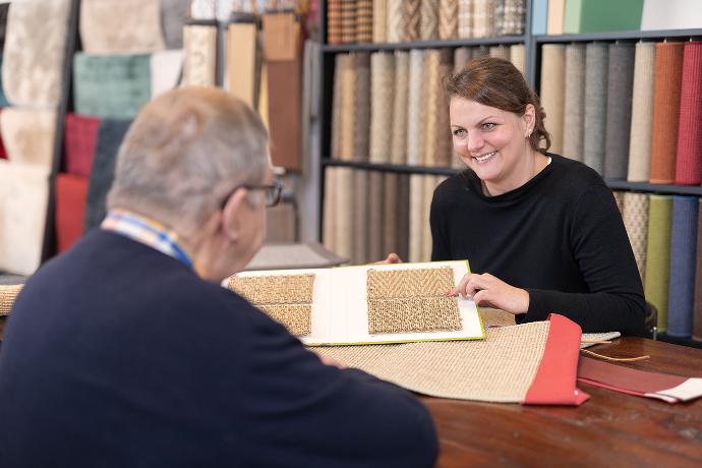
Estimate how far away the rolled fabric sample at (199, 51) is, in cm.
455.1
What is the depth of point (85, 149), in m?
4.910
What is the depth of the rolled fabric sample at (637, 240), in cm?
326.4
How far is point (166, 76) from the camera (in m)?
4.676
